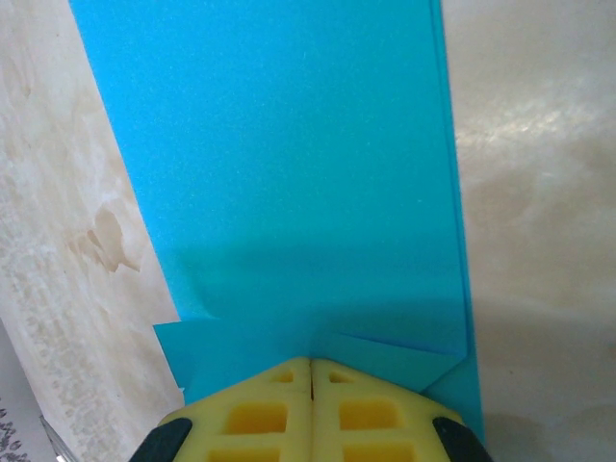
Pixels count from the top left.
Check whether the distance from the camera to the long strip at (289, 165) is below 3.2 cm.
No.

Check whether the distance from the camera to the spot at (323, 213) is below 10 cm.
Yes.

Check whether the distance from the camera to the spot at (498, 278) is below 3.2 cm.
No.

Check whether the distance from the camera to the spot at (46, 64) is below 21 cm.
Yes.

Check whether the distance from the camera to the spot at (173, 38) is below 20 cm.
Yes.

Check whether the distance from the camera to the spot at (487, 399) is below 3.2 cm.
No.

